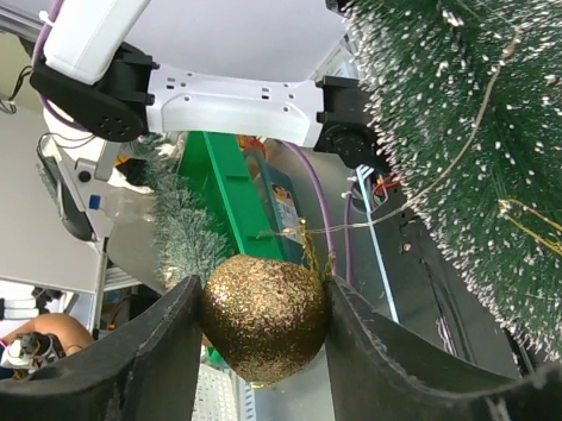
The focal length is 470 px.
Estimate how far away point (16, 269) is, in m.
2.035
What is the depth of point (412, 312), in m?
0.538
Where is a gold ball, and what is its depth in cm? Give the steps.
Position in the image: (263, 312)
Edges: (202, 311), (325, 331)
Size in pixels = √((325 − 202)² + (331 − 311)²) = 125 px
Real size ≈ 3.6 cm
Distance from the camera = focal length × real size ÷ size in pixels = 470 × 3.6 ÷ 125 = 13.5 cm
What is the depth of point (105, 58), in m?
0.442
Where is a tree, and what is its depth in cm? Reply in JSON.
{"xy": [488, 22], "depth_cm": 14.3}
